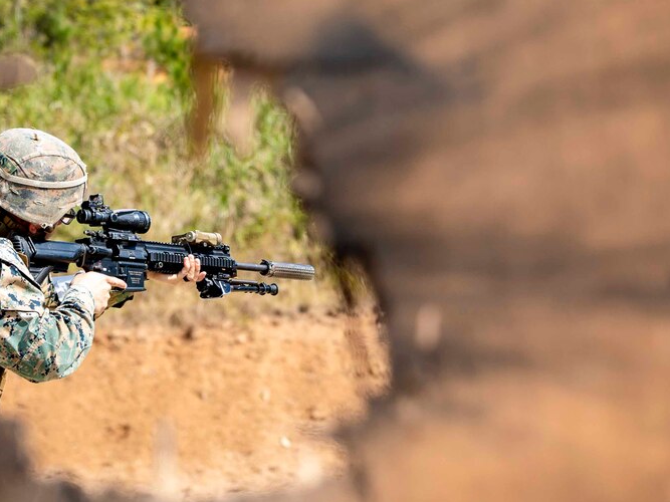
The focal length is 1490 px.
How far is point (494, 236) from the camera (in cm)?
221.6
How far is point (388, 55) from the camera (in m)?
2.215
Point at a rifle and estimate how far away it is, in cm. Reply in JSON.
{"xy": [148, 256], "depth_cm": 407.7}
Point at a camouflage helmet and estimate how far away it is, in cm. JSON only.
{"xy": [31, 175], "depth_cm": 359.0}
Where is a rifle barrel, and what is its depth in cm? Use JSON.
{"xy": [280, 269], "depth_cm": 458.8}
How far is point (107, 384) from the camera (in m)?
6.549
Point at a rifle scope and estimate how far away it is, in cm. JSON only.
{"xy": [112, 217], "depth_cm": 394.8}
